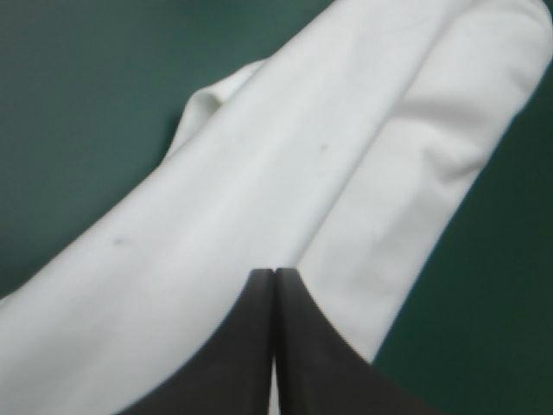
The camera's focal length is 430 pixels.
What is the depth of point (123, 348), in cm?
15.8
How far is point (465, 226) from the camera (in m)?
0.27
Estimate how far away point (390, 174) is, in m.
0.25
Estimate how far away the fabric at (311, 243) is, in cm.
22.2
